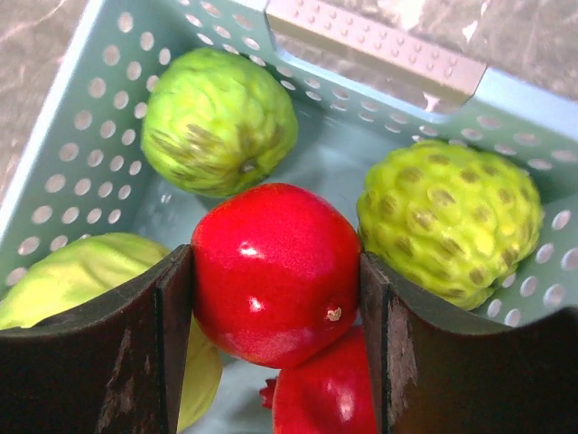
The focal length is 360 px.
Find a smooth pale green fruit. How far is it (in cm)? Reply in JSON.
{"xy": [219, 124], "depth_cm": 15.8}
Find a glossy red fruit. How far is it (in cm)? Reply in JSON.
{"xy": [320, 397], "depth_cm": 12.0}
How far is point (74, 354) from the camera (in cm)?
6.0
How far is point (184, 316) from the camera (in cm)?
12.1
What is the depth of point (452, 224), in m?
0.142
